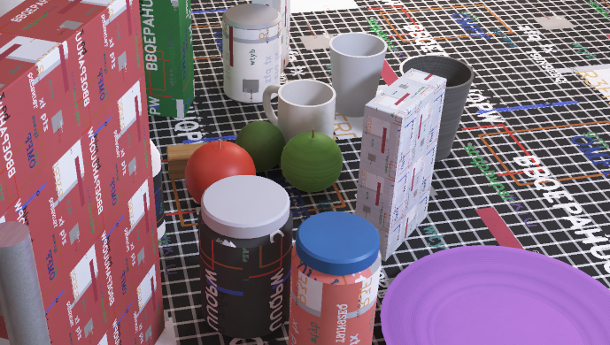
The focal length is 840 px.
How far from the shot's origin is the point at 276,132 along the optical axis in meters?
0.93

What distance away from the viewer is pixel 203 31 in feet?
4.15

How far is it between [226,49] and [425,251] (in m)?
0.38

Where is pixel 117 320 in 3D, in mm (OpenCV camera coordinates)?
(-143, 113, 639)

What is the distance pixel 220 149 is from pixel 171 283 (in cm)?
15.3

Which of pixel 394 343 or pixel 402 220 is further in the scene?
pixel 402 220

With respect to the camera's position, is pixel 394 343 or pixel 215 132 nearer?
pixel 394 343

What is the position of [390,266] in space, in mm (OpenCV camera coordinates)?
(84, 92, 828)

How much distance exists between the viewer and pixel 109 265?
607 millimetres

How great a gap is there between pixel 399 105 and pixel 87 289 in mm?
328

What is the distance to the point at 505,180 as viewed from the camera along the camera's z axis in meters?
0.96

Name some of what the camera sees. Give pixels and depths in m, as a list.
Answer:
- can (250, 51): 1.040 m
- plate (512, 329): 0.756 m
- mug (302, 115): 0.933 m
- box (399, 156): 0.769 m

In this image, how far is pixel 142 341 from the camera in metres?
0.70

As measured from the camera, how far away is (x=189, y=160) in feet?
2.86

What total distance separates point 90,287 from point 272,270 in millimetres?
167

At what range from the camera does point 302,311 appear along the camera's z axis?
655 millimetres

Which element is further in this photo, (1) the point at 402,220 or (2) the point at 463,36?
(2) the point at 463,36

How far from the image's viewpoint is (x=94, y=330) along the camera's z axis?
60.2cm
